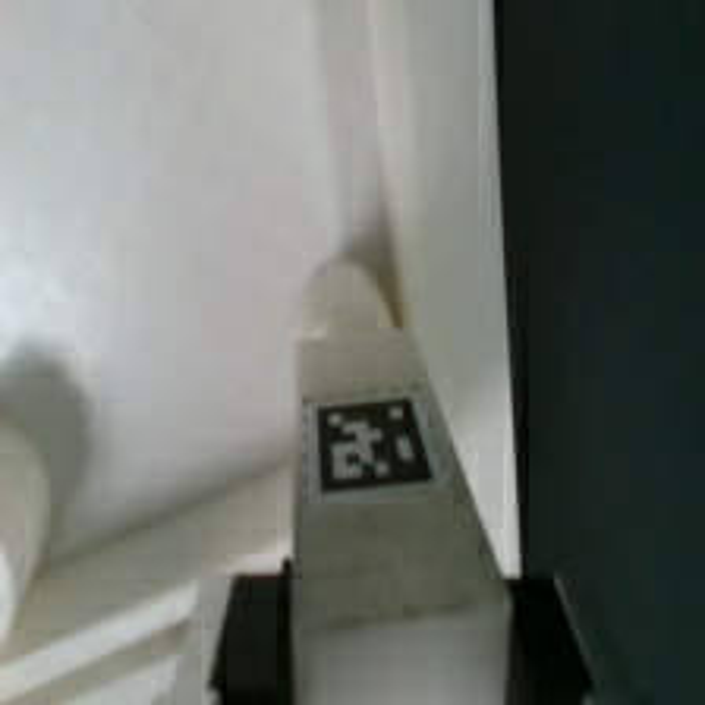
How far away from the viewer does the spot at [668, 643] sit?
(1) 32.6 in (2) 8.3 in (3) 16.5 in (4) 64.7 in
(2) 8.3 in
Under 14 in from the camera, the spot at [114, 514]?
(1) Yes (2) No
(1) Yes
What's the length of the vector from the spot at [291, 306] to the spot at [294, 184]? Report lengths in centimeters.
2.2 cm
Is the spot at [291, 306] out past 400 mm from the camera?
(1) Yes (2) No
(2) No
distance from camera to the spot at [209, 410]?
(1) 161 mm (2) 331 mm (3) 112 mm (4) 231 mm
(1) 161 mm
